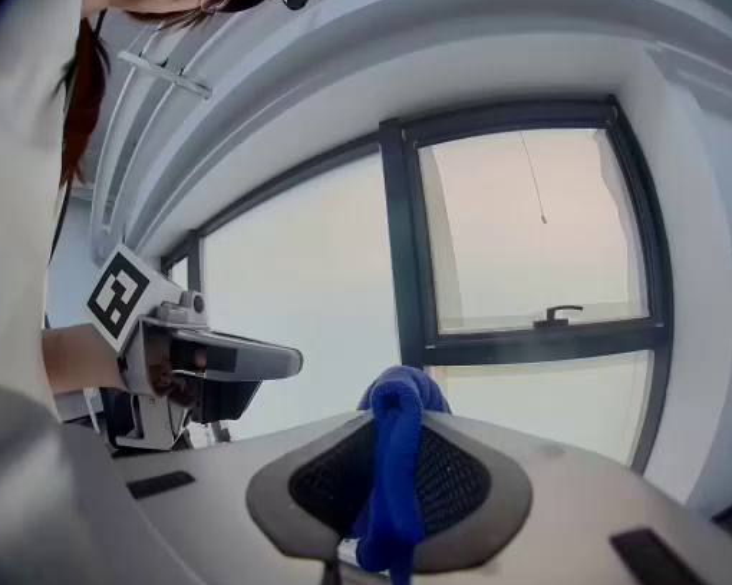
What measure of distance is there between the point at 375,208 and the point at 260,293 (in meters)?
0.786

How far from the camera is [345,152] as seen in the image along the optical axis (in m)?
0.874

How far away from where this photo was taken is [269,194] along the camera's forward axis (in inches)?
44.85

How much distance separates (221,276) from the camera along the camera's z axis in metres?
1.394

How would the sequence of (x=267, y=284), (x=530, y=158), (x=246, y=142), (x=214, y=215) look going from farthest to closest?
1. (x=214, y=215)
2. (x=267, y=284)
3. (x=246, y=142)
4. (x=530, y=158)

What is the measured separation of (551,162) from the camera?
560 mm

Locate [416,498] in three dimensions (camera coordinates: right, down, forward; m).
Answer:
(0.021, 0.097, 0.075)

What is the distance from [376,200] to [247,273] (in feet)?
2.898

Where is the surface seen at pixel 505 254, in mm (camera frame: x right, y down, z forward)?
(474, -138, 649)

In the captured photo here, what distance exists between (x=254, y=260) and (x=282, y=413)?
900mm

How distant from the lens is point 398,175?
2.361 ft

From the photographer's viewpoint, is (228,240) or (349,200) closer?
(349,200)

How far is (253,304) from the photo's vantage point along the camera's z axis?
121.6 centimetres

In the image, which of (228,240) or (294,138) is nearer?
(294,138)

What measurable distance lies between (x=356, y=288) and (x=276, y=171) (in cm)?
75.4

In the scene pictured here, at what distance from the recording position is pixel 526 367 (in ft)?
1.977

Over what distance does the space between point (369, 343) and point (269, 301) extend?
2.077ft

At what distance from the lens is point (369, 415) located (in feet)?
0.307

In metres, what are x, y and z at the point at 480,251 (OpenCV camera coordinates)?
(0.394, -0.149, 0.690)

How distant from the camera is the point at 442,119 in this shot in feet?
2.188

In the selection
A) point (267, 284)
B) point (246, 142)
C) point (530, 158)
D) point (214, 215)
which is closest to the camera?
point (530, 158)

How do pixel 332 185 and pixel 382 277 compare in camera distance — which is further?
pixel 332 185

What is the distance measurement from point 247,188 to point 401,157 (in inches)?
35.41
